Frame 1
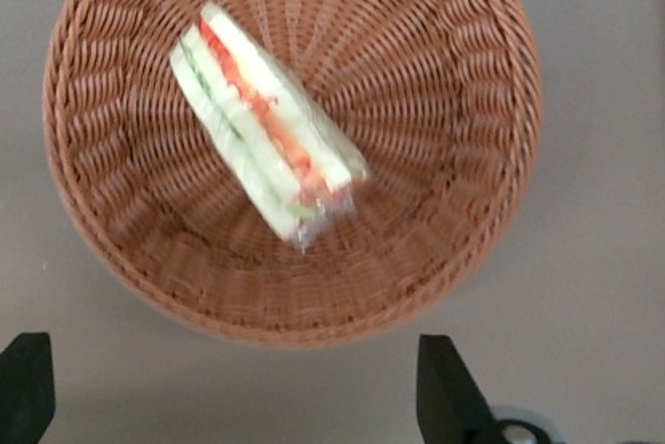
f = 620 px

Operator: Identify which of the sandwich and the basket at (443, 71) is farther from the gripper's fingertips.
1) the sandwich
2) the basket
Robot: 2) the basket
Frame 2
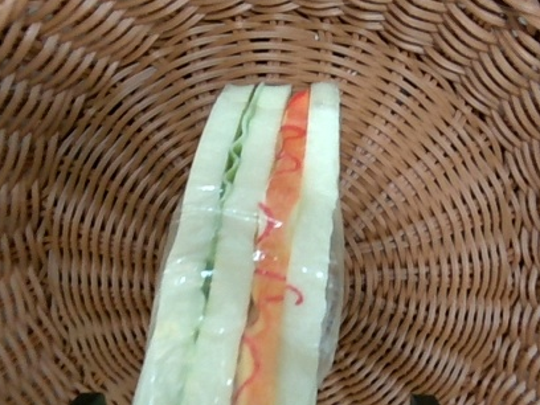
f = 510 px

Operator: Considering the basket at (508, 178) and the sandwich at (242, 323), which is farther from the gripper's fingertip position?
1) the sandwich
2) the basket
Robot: 2) the basket
